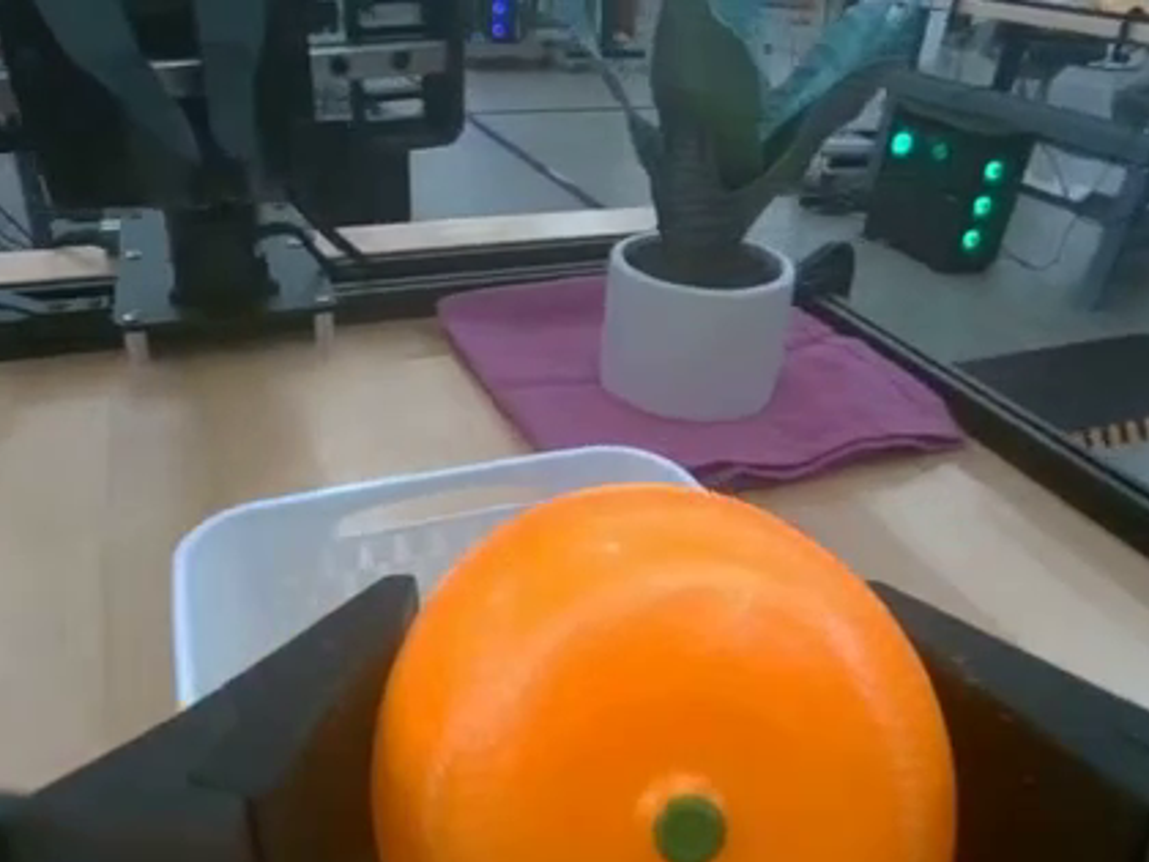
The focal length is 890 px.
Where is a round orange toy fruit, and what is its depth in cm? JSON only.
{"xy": [666, 789], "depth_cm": 6.8}
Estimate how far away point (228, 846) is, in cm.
5.8
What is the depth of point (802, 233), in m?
3.529
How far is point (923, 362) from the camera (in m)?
0.517
